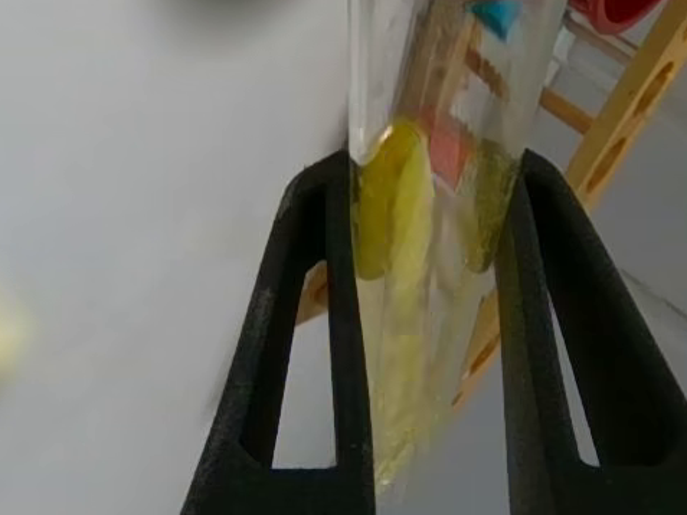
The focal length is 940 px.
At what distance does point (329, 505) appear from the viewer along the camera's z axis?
0.302 feet

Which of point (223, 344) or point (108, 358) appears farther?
point (223, 344)

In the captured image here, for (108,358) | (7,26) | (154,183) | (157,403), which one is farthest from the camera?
(157,403)

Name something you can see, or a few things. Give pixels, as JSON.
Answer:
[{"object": "yellow tube", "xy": [447, 124]}]

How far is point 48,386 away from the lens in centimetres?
29.6

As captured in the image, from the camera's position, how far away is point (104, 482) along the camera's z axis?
1.250ft

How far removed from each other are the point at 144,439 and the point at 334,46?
181mm

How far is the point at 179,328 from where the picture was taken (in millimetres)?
350

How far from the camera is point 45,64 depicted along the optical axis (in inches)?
8.14

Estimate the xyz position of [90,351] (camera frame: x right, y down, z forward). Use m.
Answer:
(-0.082, 0.030, 0.305)

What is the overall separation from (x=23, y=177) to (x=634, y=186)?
38.5cm

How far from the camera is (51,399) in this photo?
0.994 ft

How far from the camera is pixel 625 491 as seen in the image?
9.0 cm

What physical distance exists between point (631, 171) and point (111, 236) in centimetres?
34.4

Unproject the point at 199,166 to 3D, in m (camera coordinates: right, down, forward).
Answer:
(-0.044, -0.028, 0.288)

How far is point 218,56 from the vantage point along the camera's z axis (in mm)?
259

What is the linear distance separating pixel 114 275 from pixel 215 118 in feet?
0.188
